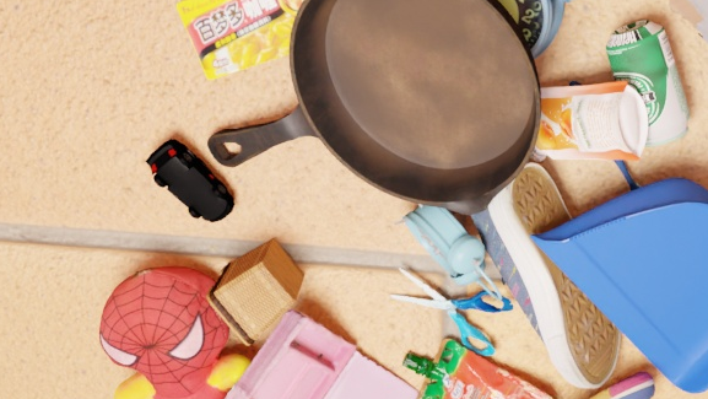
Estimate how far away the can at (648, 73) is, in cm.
96.5
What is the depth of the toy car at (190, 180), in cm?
108.1
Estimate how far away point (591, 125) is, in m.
0.959
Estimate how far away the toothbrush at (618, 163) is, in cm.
101.2
